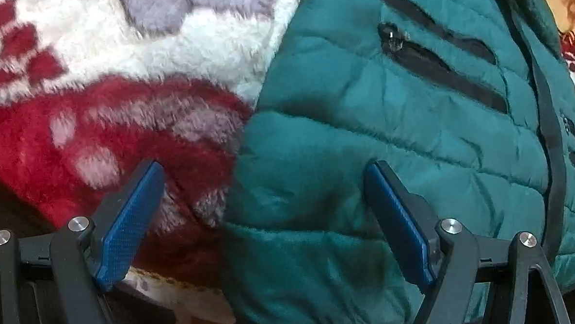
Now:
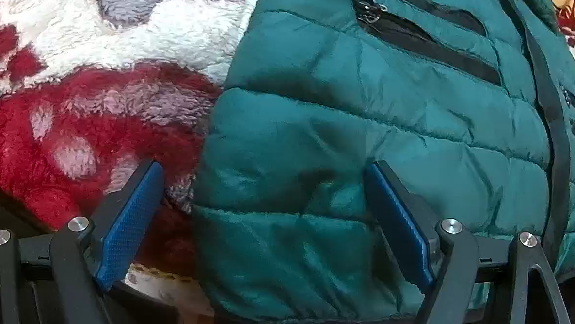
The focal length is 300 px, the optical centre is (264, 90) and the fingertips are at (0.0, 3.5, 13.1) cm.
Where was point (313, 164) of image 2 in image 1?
[339, 185]
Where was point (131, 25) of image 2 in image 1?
[159, 36]
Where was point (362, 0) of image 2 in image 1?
[387, 28]
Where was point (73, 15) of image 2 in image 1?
[97, 20]
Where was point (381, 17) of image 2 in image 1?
[404, 45]
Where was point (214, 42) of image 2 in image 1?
[245, 60]
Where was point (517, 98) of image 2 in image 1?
[521, 126]
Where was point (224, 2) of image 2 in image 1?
[255, 20]
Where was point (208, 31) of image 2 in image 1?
[239, 49]
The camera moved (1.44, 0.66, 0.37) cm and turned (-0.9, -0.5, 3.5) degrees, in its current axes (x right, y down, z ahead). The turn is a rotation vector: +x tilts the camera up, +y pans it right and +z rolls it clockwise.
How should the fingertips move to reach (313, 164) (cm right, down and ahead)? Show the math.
In image 1: (339, 185)
Lens distortion: too large to triangulate
Depth ≈ 10.5 cm
Right of the camera = (x − centre x) × depth / focal length = (313 − 264) × 10.5 / 300 = 1.7 cm
Down from the camera = (y − centre y) × depth / focal length = (164 − 90) × 10.5 / 300 = 2.6 cm
From the fingertips = (right, down, depth) − fingertips = (1.7, 2.6, 10.5) − (0.0, 3.5, 13.1) = (1.7, -0.9, -2.6) cm
Between the fingers? maybe
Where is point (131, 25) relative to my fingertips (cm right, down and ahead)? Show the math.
In image 1: (159, 36)
Lens distortion: too large to triangulate
Depth ≈ 13.8 cm
Right of the camera ≈ -6.7 cm
Down from the camera ≈ -3.2 cm
From the fingertips = (right, down, depth) − fingertips = (-6.7, -3.2, 13.8) − (0.0, 3.5, 13.1) = (-6.7, -6.7, 0.7) cm
Between the fingers? no
